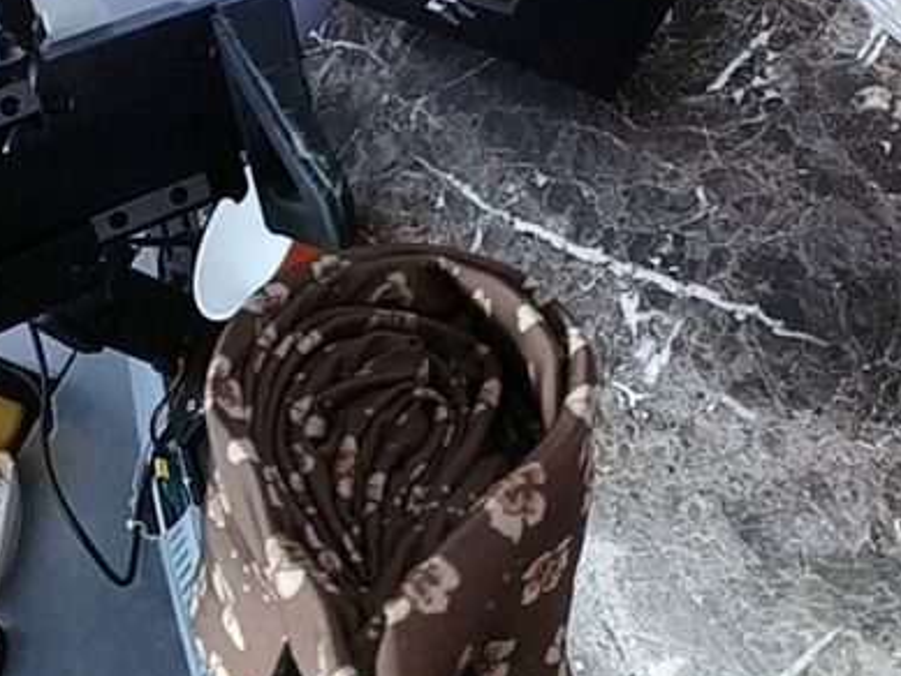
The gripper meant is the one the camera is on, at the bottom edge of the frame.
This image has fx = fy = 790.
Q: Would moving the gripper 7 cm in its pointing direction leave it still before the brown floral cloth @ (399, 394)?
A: no
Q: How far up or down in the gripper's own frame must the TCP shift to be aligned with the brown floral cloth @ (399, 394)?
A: up: 2.2 cm
